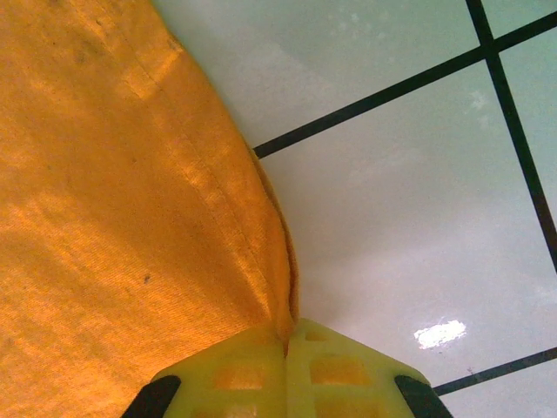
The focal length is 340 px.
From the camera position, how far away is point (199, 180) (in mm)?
101

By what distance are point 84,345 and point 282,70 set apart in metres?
0.111

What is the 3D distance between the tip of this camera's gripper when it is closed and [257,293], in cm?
1.8

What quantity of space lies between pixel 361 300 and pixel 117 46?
107mm

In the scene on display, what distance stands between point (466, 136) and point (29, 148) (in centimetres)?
13.4

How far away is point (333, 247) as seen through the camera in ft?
0.368

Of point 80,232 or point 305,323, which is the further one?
point 80,232

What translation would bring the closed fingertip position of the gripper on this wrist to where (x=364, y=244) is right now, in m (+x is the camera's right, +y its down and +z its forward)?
(0.026, -0.024, 0.018)

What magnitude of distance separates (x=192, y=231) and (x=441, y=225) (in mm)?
78

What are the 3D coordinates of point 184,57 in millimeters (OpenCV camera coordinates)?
(-27, -44, 98)

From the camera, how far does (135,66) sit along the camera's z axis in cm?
9.7

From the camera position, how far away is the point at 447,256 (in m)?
0.110

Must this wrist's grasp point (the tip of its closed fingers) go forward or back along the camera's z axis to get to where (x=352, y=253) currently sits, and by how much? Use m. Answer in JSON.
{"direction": "forward", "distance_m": 0.019}

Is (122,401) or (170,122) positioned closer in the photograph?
(170,122)

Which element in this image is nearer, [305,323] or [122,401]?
[305,323]

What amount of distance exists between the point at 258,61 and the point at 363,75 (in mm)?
32

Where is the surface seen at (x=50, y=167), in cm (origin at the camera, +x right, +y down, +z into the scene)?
(-7.1, -1.4, 10.5)

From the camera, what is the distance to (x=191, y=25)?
10.3 centimetres

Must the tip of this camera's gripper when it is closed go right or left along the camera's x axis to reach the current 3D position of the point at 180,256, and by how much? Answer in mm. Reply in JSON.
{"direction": "left", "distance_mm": 32}

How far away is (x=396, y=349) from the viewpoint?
4.61 inches

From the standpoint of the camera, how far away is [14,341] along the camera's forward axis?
11.7 cm

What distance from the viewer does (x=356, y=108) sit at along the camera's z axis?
104 mm

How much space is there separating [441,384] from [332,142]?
92mm

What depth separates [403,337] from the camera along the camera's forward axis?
11.6 centimetres

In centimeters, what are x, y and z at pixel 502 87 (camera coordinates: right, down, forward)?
(6.6, -3.7, 10.1)
